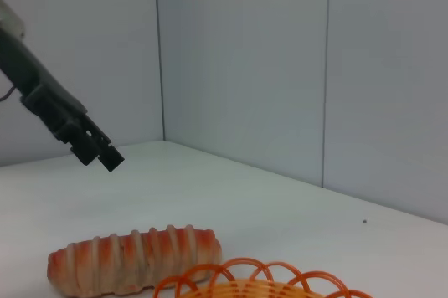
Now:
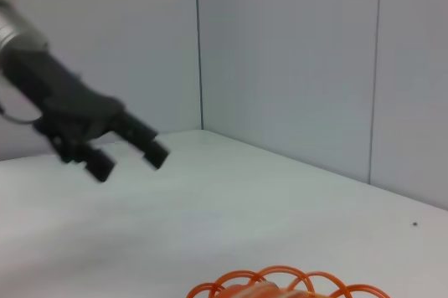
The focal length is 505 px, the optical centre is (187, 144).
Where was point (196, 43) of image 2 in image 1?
[156, 56]
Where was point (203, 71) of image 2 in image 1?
[163, 83]
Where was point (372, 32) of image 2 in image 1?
[322, 44]
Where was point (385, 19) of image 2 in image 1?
[333, 33]
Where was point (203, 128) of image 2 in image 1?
[164, 139]
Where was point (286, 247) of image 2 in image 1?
[247, 245]
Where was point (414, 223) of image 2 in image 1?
[364, 221]
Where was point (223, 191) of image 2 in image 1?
[185, 196]
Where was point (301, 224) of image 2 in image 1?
[260, 225]
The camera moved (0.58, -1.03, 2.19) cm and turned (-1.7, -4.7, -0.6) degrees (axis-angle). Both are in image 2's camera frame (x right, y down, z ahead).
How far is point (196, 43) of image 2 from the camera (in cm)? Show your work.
Match in image 1: (156, 56)
Lens distortion: small
Without the rotation = (156, 56) rotated by (1.7, 4.7, 0.6) degrees = (198, 41)
Parallax in x = 198 - 196 = 2 px, too small to triangulate
Estimated depth ≈ 95.5 cm
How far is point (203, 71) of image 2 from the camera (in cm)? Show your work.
Match in image 1: (163, 83)
Lens distortion: small
Without the rotation = (163, 83) rotated by (1.7, 4.7, 0.6) degrees = (205, 68)
Parallax in y = 68 - 71 = -3 px, too small to triangulate
Estimated depth ≈ 95.7 cm
